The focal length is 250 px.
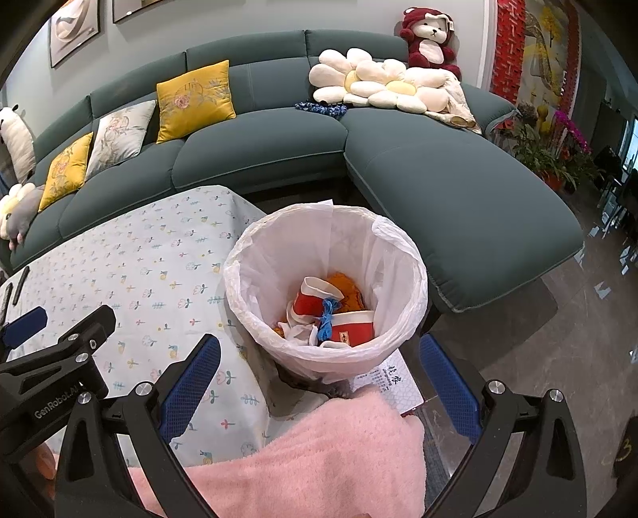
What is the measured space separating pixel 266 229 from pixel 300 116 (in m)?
0.809

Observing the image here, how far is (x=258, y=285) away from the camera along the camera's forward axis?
37.6 cm

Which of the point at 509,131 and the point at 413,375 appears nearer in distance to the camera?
the point at 413,375

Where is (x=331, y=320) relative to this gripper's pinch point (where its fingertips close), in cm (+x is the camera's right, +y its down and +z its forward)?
(1.7, 5.2, 28.8)

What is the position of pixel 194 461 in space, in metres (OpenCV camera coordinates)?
(-0.130, 0.200, 0.172)

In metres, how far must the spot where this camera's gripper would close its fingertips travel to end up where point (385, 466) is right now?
0.116

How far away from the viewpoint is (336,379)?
0.960 feet

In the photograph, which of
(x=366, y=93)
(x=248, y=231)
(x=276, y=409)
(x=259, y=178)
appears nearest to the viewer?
(x=276, y=409)

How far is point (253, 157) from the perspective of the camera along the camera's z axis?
0.816 metres

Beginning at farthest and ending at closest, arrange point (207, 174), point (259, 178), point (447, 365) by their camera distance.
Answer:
point (259, 178) > point (207, 174) > point (447, 365)

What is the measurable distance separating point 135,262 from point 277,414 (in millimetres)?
352

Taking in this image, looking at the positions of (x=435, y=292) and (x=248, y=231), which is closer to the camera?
(x=248, y=231)

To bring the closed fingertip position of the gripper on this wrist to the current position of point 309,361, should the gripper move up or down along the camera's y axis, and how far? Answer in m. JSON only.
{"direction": "down", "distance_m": 0.052}

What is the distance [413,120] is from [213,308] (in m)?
1.021

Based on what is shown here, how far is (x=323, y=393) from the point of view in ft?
1.007

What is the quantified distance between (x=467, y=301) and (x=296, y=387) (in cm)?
36.1

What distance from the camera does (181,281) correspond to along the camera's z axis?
32.6 cm

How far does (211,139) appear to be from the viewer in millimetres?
841

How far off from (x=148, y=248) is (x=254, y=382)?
12.65 inches

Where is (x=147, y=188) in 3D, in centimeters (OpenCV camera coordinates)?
(-66.7, -30.7, 74.8)

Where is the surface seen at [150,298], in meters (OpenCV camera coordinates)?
(-0.256, 0.046, 0.306)

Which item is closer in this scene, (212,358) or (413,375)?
(212,358)

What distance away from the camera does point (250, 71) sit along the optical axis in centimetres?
100.1

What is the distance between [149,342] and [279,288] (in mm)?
248

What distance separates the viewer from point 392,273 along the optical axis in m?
0.357

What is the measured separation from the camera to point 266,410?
0.239 meters

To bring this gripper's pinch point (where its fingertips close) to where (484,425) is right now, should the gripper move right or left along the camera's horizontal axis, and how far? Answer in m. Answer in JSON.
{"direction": "right", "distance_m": 0.047}
